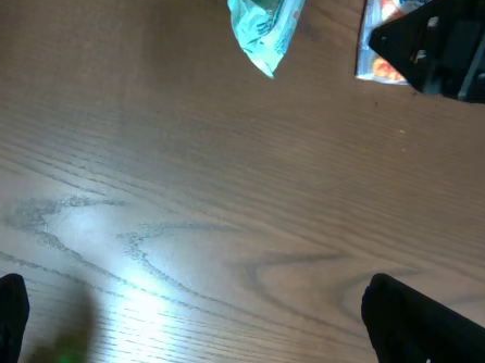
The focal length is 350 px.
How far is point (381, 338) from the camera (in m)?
0.09
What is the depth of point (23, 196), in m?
0.30
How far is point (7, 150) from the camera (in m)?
0.29
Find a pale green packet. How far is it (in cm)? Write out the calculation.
Position in the image: (268, 8)
Endpoints: (227, 2), (295, 26)
Span in the image = sqrt((295 - 227)**2 + (26 - 2)**2) = 72 px
Physical span ~ 5.6 cm
Depth = focal length * physical span / span in the image = 350 * 5.6 / 72 = 27.2 cm
